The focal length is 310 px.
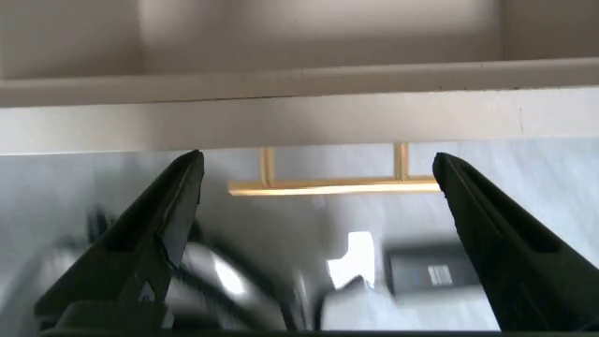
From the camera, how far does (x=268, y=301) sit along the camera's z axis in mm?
474

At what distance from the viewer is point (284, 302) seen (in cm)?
48.8

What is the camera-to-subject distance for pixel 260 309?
466 mm

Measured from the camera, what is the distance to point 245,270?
48.1cm
